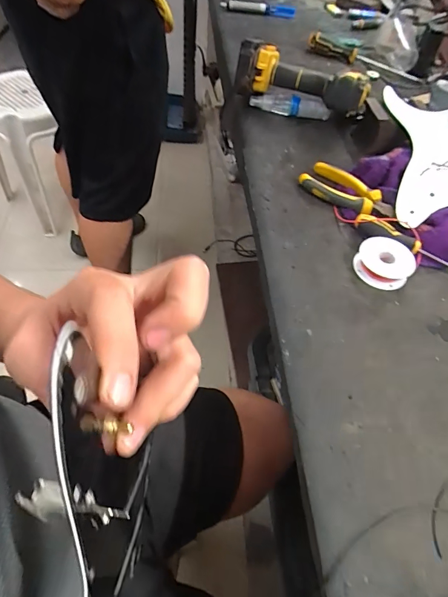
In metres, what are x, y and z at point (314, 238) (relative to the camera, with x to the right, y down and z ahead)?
(0.113, -0.074, 0.453)

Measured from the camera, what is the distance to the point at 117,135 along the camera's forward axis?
763 mm

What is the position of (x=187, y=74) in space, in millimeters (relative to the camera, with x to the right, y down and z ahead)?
(-183, -1120, 1819)

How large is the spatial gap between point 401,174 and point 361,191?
0.066 metres

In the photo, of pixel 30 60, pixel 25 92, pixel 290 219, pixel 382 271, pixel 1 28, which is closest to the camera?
pixel 382 271

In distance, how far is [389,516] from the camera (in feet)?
0.928

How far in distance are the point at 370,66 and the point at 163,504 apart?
93.8cm

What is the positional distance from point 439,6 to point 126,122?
858mm

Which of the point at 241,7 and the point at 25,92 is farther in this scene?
the point at 25,92

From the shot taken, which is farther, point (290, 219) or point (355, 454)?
point (290, 219)

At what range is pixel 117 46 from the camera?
0.588 metres

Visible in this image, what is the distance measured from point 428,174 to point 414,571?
1.497 ft

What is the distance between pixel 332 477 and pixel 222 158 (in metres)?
1.634

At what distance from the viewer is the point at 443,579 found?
0.261m

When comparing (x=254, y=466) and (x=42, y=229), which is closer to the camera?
(x=254, y=466)

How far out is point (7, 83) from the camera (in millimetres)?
1168

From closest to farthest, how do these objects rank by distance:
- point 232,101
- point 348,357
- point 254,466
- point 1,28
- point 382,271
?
point 348,357 < point 382,271 < point 254,466 < point 232,101 < point 1,28

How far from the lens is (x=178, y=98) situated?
6.903 feet

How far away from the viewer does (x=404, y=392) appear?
0.344 metres

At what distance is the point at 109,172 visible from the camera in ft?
2.817

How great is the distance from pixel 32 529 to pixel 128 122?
2.252 ft

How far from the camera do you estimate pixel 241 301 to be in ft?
4.068

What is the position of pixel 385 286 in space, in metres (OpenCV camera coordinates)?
(0.186, -0.014, 0.418)
